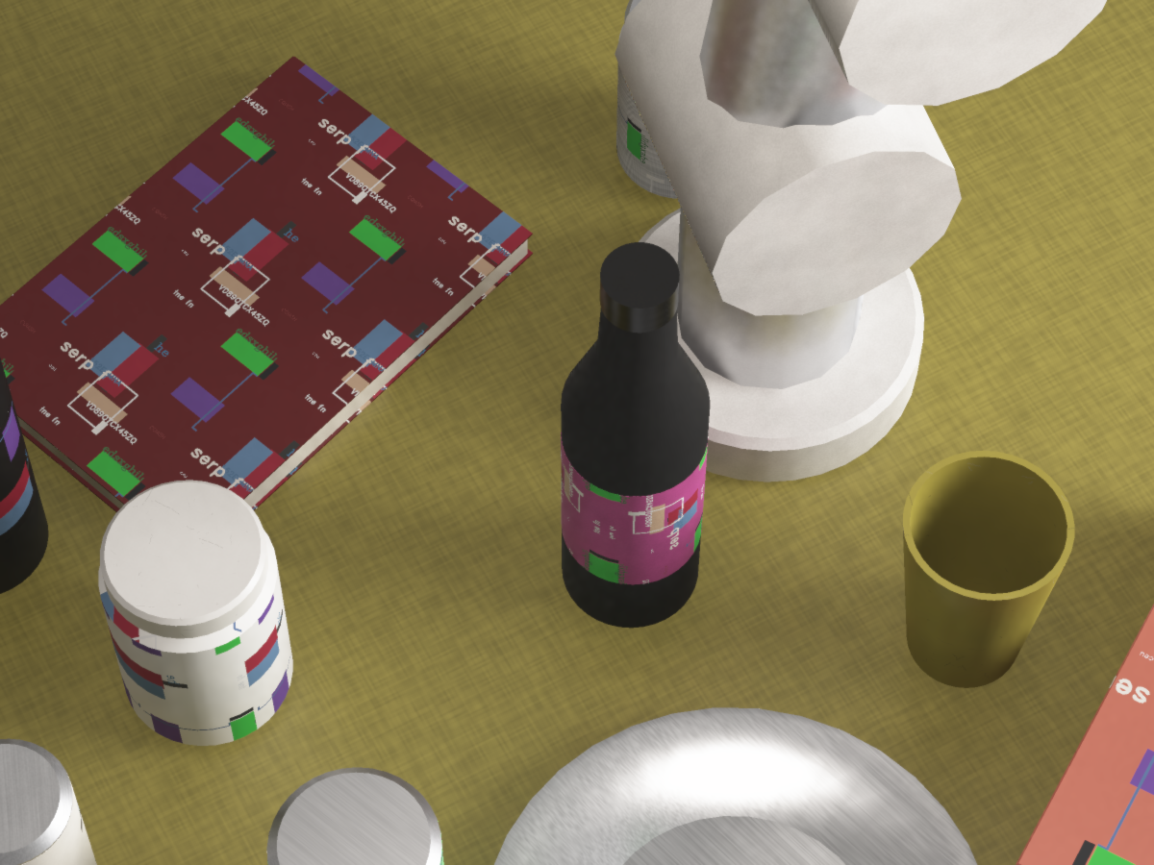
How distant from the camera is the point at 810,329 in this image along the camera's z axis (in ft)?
4.552

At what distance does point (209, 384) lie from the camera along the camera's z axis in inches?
56.89

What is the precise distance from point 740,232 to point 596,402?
87 mm

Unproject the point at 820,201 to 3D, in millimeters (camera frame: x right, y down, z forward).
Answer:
(96, -91, 1270)

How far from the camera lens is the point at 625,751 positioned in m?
1.356

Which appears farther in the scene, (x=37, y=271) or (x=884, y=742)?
(x=37, y=271)

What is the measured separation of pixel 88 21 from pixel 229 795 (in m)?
0.420

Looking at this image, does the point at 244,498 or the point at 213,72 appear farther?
the point at 213,72

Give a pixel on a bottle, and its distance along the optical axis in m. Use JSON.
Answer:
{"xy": [634, 450], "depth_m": 1.278}

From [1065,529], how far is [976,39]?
0.257 m

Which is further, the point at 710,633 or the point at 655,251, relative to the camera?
the point at 710,633

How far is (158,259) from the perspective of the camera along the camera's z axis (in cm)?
147.9

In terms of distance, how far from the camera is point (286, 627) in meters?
1.353

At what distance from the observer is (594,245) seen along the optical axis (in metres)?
1.504

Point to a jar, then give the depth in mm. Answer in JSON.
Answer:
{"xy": [195, 612], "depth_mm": 1279}

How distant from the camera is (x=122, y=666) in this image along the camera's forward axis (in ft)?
4.394

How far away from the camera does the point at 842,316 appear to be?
139.8 cm

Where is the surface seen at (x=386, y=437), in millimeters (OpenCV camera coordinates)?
(-86, 2, 1451)

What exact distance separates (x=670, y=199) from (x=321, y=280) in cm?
17.1
